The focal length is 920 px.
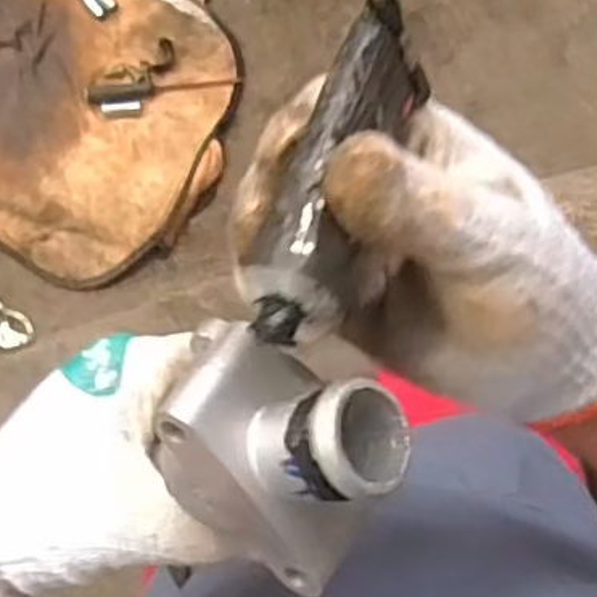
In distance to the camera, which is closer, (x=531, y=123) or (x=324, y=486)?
(x=324, y=486)

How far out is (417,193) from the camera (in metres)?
0.259

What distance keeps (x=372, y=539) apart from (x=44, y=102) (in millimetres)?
1198

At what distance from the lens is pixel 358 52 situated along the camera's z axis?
0.266 meters

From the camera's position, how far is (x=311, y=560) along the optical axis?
0.281 metres

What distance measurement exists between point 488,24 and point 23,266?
0.853m

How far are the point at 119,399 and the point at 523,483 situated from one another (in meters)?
0.354

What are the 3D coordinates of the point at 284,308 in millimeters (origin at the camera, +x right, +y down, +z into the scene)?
(-4, 2, 251)

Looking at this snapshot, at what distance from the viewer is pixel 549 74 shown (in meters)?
1.524

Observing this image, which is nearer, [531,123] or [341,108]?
[341,108]

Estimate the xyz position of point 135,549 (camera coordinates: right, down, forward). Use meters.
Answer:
(-0.055, 0.084, 0.310)

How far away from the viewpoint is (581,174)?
4.911 feet

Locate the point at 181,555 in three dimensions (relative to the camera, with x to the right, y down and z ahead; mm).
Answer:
(-40, 86, 313)

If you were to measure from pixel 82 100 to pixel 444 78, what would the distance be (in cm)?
60.1

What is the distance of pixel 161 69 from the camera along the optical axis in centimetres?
148.2

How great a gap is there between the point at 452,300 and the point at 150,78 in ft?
4.183

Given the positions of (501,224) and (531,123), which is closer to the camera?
(501,224)

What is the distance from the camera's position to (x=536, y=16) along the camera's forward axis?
4.924 feet

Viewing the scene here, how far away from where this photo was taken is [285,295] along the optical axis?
0.826ft

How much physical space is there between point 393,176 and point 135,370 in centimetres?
13.0

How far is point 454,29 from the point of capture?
4.996 feet
